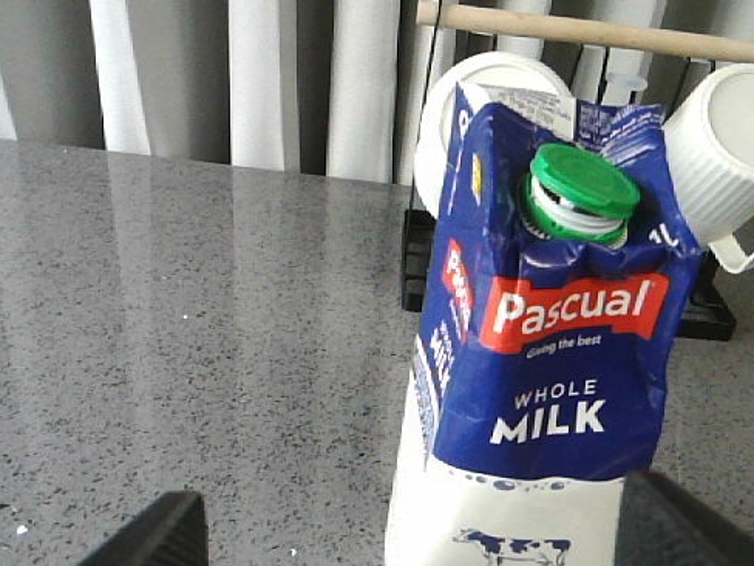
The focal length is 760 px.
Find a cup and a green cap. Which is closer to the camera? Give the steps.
Cup: at (742, 138), depth ≈ 41.7 cm
Green cap: at (570, 170), depth ≈ 19.8 cm
Depths: 19.8 < 41.7
Closer to the camera: green cap
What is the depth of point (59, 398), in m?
0.392
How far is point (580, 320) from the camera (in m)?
0.205
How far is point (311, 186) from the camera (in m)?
0.647
